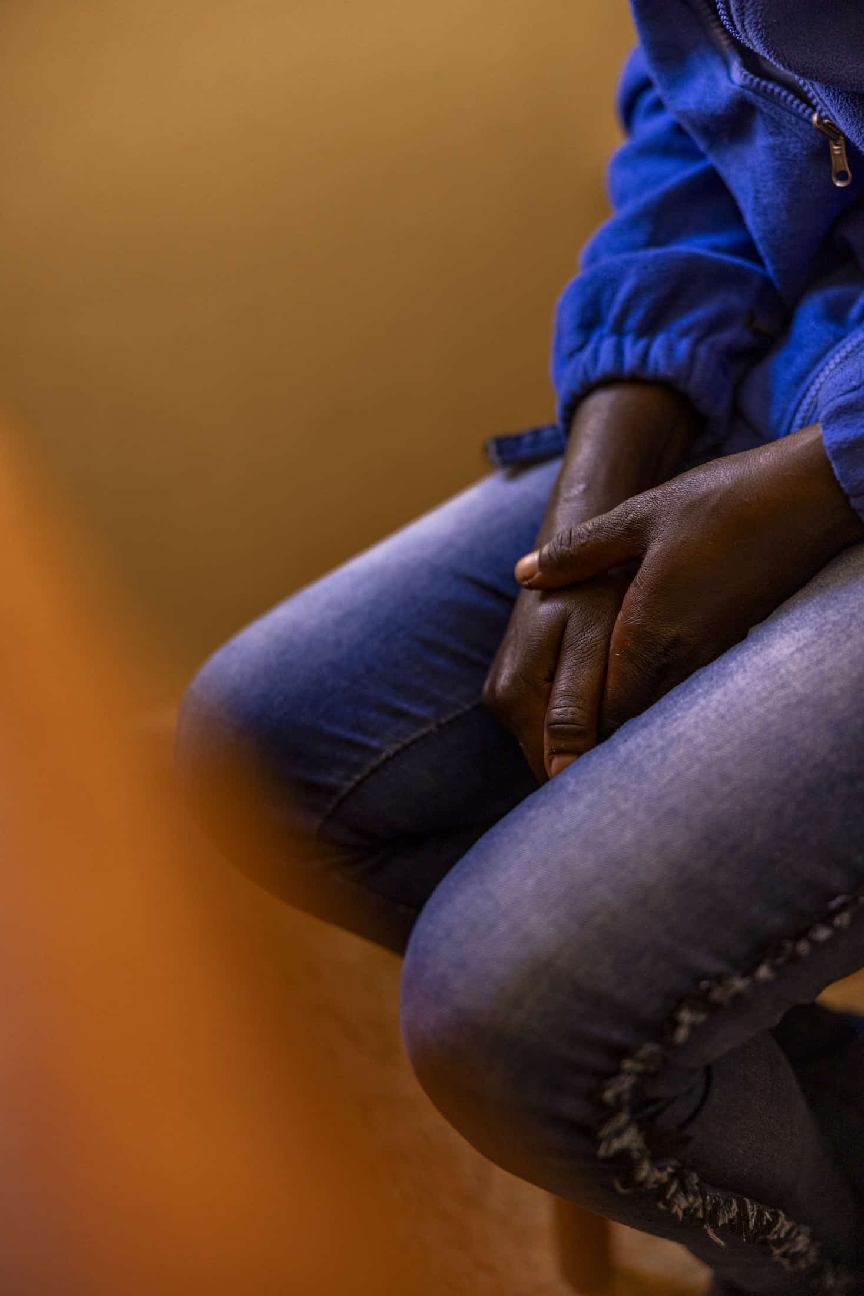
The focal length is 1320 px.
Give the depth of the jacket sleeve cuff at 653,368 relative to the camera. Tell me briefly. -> About 70.1 centimetres.
